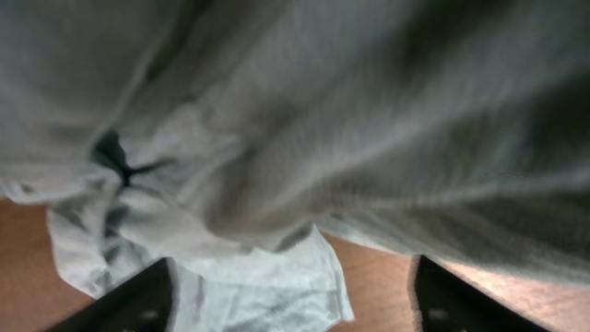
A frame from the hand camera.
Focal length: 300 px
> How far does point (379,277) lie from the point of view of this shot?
approximately 21.1 centimetres
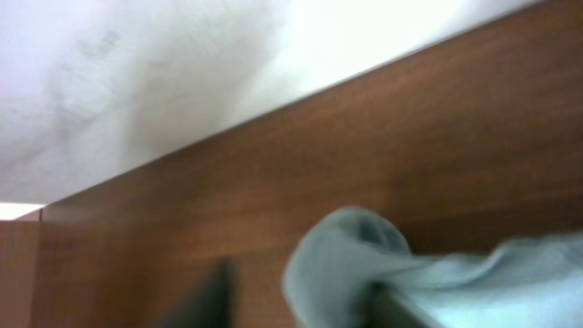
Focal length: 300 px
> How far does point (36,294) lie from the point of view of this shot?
approximately 54.2 centimetres
